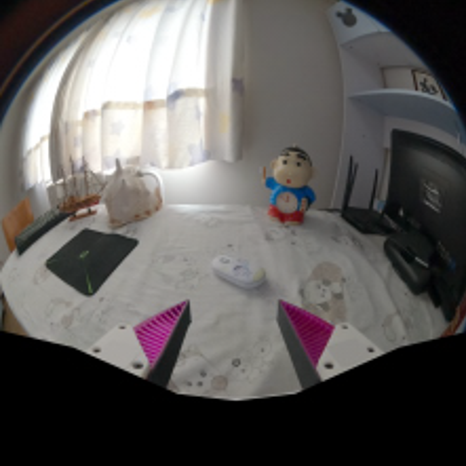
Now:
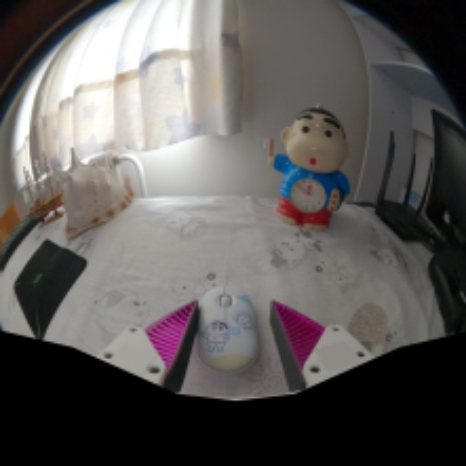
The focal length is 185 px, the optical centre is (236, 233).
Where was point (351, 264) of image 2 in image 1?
[315, 242]
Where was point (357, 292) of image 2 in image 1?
[318, 255]
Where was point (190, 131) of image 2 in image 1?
[203, 157]
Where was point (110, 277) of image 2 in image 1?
[162, 247]
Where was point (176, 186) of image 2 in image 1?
[188, 199]
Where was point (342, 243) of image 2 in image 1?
[310, 232]
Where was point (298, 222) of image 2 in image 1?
[281, 220]
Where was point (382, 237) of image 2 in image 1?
[343, 230]
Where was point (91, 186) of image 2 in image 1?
[137, 190]
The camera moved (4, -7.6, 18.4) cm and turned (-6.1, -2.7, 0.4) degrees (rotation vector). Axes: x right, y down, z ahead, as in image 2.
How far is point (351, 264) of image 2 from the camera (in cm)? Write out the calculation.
Match in image 1: (315, 242)
Lens distortion: too large to triangulate
Depth by eye ≈ 25.7 cm
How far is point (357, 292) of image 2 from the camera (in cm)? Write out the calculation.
Match in image 1: (318, 255)
Lens distortion: too large to triangulate
Depth by eye ≈ 21.3 cm
